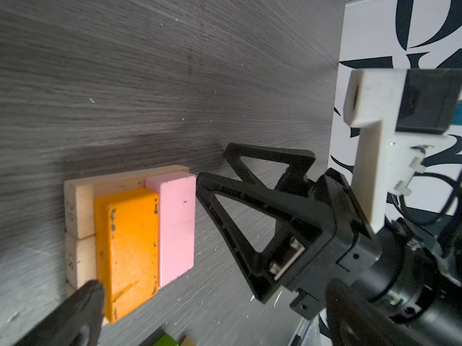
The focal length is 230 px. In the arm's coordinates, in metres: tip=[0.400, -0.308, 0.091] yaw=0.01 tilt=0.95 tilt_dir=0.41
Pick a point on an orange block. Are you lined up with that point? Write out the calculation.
Orange block: pixel (129, 251)
Where the gripper would land, going straight down: (141, 258)
Offset right in the picture ≈ -0.007 m
Offset up in the picture ≈ 0.007 m
Picture right, in the arm's axes = (cos(yaw), sin(yaw)) = (cos(0.01), sin(0.01)) = (1.000, 0.010)
Picture up, in the arm's axes = (-sin(yaw), cos(yaw)) = (-0.010, 1.000)
Move = offset right * picture right + offset up * picture up = -0.007 * (1.000, 0.010) + 0.007 * (-0.010, 1.000) = (-0.007, 0.007) m
Target = tip + move = (0.400, -0.308) + (-0.007, 0.007) = (0.393, -0.301) m
Length of the move = sqrt((-0.007)^2 + 0.007^2) = 0.010 m
Lined up (within 0.02 m)? 0.010 < 0.02, so yes
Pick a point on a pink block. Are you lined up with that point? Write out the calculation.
Pink block: pixel (176, 222)
Where the gripper would land, going straight down: (141, 258)
Offset right in the picture ≈ 0.026 m
Offset up in the picture ≈ 0.011 m
Picture right, in the arm's axes = (cos(yaw), sin(yaw)) = (cos(0.01), sin(0.01)) = (1.000, 0.010)
Picture up, in the arm's axes = (-sin(yaw), cos(yaw)) = (-0.010, 1.000)
Move = offset right * picture right + offset up * picture up = 0.026 * (1.000, 0.010) + 0.011 * (-0.010, 1.000) = (0.026, 0.011) m
Target = tip + move = (0.400, -0.308) + (0.026, 0.011) = (0.426, -0.297) m
Length of the move = sqrt(0.026^2 + 0.011^2) = 0.028 m
Lined up (within 0.02 m)? 0.028 >= 0.02, so no
